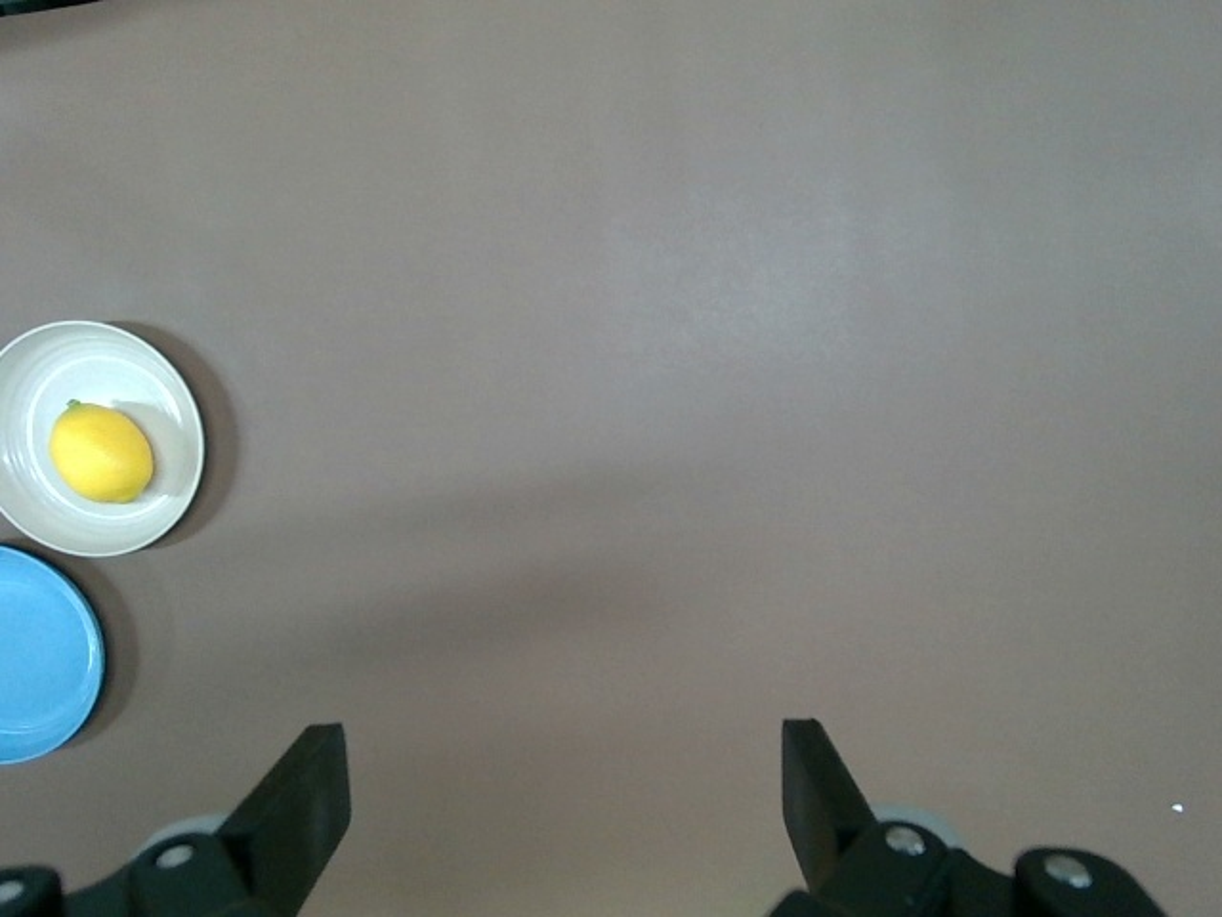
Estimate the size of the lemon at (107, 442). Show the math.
Physical span: about 7.1 cm
Opposite edges: (82, 493), (122, 412)
Span in the image = sqrt((122 - 82)^2 + (493 - 412)^2) = 90 px
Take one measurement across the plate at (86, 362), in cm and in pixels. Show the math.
Physical span: about 19.7 cm
Opposite edges: (102, 323), (102, 554)
Span in the image = 554 - 323 = 231 px
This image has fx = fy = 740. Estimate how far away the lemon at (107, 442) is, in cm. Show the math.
Distance from the camera = focal length * physical span / span in the image = 740 * 7.1 / 90 = 58.4 cm
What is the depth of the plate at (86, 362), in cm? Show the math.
Distance from the camera = focal length * physical span / span in the image = 740 * 19.7 / 231 = 63.1 cm
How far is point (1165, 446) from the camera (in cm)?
59.8
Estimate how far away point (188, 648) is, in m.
0.658
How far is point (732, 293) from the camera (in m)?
0.601
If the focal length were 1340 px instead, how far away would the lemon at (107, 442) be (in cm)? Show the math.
Distance from the camera = focal length * physical span / span in the image = 1340 * 7.1 / 90 = 105.7 cm
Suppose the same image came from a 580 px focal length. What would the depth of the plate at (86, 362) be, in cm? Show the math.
Distance from the camera = focal length * physical span / span in the image = 580 * 19.7 / 231 = 49.5 cm
